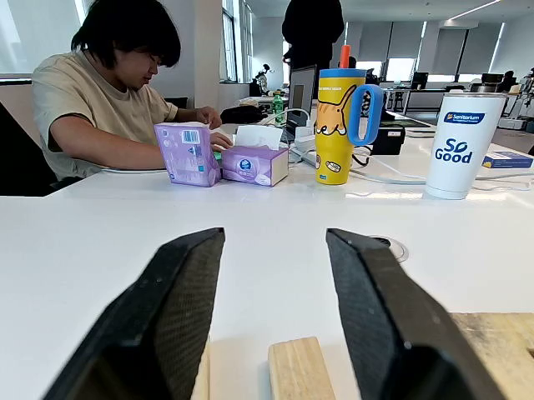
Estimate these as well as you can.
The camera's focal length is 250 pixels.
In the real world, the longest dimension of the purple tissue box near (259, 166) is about 0.143 meters.
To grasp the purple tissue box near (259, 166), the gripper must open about 0.074 meters.
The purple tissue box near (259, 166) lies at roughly 0.508 meters from the camera.
